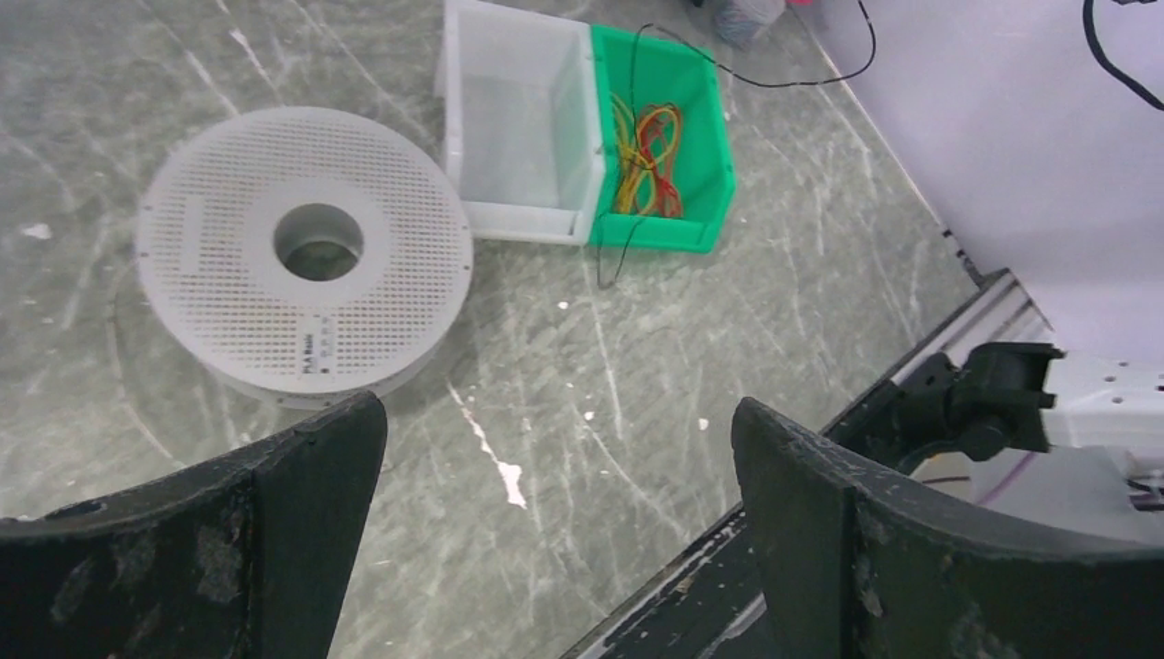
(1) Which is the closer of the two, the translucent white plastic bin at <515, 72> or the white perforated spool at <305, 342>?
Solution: It looks like the white perforated spool is nearer.
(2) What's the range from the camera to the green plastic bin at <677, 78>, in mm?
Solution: That's 557 mm.
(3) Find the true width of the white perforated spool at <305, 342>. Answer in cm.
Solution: Approximately 19.8 cm.
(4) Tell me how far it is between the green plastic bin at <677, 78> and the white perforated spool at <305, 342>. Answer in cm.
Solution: About 40.7 cm, straight-line.
